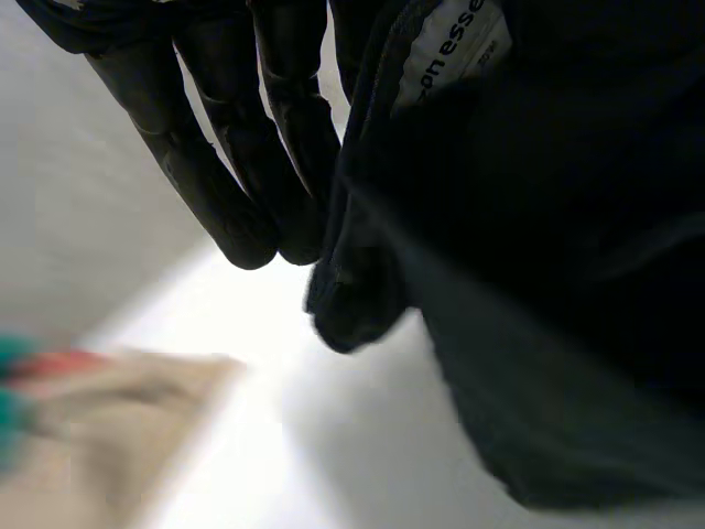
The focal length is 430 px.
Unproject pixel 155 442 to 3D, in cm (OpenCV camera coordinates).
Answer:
(-12.0, 10.6, 26.1)

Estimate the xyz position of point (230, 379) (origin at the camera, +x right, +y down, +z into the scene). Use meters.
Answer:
(-0.080, 0.073, 0.281)

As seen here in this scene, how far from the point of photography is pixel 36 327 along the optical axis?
0.515 meters

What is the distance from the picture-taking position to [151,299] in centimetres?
50.4

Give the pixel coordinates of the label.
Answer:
(457,38)

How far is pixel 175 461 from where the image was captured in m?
0.244

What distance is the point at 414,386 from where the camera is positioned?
218mm

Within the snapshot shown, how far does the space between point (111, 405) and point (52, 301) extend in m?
0.308

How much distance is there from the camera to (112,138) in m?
0.520

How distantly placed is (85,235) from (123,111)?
6.20 inches

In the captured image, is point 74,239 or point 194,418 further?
point 74,239

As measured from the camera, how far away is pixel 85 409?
11.44 inches

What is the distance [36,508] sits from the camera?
0.232 meters

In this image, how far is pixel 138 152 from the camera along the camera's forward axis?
0.538m

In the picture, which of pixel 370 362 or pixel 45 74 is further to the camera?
pixel 45 74

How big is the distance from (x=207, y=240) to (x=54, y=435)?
0.330m

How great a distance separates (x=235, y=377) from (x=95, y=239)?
1.190 feet

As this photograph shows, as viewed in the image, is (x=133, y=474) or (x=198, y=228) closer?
(x=133, y=474)
